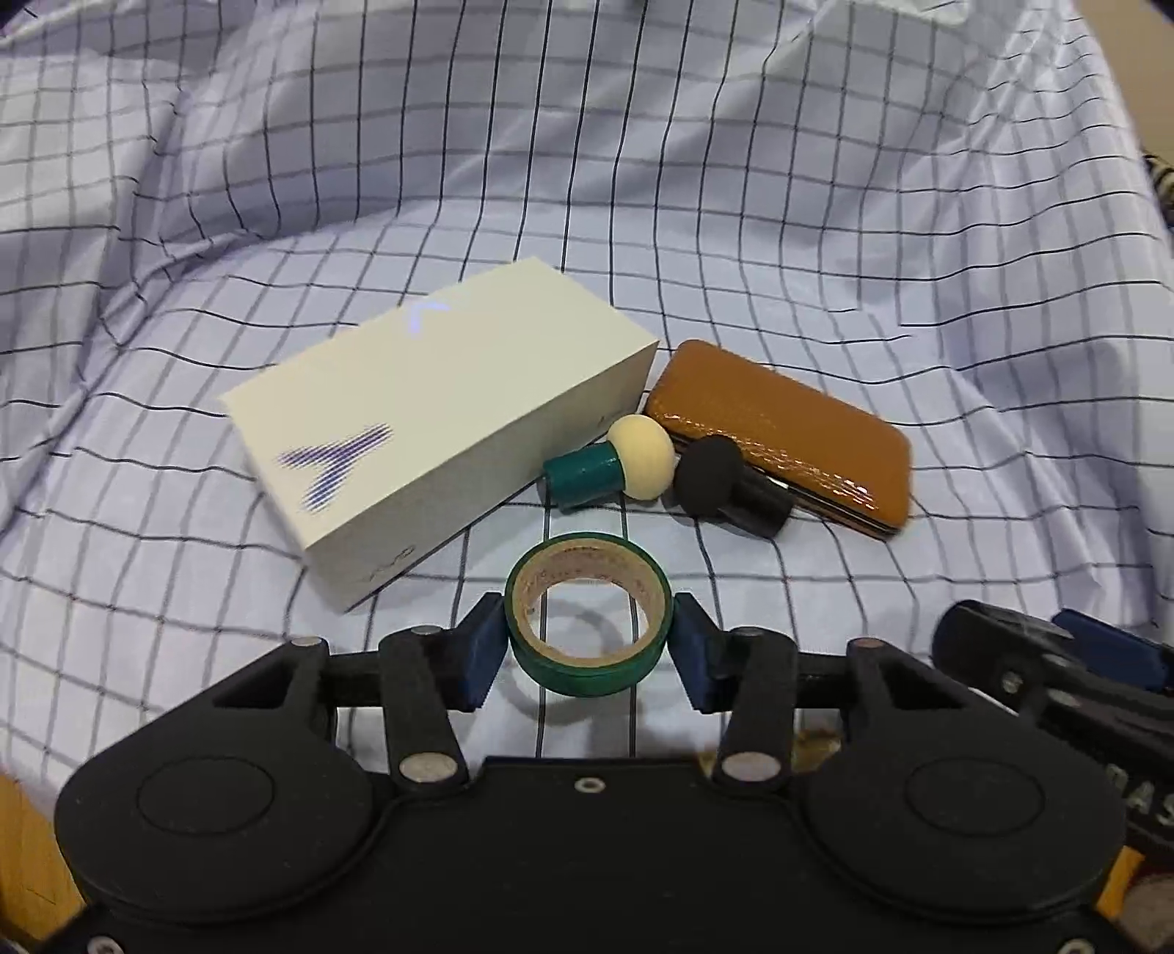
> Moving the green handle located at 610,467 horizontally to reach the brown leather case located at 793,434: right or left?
right
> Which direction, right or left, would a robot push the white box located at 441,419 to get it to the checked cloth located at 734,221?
right
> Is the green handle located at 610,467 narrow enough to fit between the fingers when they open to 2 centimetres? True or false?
false
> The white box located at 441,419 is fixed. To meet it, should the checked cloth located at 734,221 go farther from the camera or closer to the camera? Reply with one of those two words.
closer
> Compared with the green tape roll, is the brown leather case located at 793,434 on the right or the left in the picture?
right
